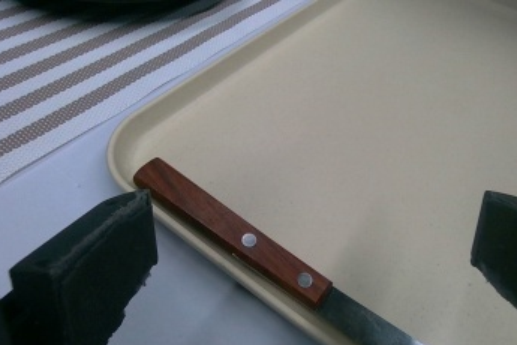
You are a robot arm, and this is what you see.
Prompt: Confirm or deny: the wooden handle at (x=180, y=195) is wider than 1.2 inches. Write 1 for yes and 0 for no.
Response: 0

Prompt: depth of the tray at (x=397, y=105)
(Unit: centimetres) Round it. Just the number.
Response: 21

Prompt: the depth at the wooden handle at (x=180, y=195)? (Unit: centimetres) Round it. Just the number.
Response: 14

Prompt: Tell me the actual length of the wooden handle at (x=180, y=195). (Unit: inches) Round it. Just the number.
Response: 4

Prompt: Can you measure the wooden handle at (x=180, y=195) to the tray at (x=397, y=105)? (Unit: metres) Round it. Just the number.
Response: 0.15

